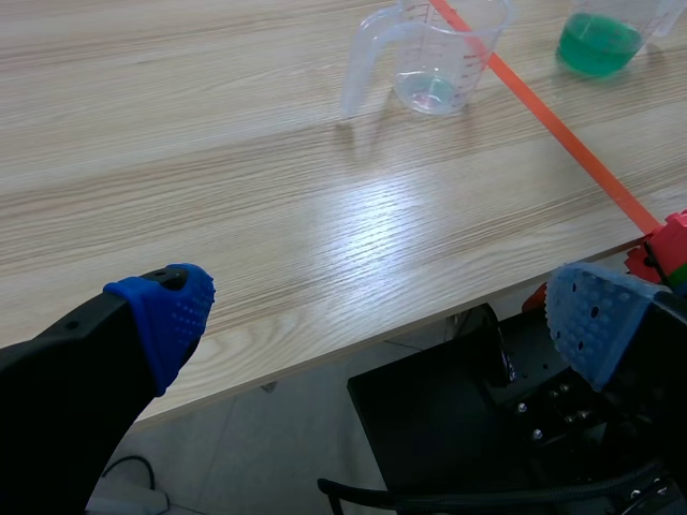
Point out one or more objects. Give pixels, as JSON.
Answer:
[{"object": "clear beaker", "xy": [435, 55]}, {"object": "green beaker", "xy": [601, 32]}]

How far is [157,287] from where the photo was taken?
8.9 cm

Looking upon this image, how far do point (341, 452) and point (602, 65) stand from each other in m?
0.785

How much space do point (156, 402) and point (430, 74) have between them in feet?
1.041

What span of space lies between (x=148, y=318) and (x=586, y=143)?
1.349 feet

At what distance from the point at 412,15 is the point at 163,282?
0.366 m

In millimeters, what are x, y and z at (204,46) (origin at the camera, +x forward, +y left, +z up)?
(425, 145, 223)

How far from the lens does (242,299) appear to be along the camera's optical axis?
0.279 m

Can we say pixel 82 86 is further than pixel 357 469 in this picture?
No

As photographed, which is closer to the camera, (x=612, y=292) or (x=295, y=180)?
(x=612, y=292)

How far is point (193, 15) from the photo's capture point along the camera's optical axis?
453mm

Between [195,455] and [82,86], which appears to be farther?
[195,455]

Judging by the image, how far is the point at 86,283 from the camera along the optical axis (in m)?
0.277

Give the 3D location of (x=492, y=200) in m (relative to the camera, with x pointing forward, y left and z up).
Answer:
(0.338, -0.116, 0.053)

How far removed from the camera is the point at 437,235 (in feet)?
1.038

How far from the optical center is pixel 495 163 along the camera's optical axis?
36.1cm

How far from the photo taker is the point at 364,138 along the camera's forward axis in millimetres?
366

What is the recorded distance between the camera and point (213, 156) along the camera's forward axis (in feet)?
1.132
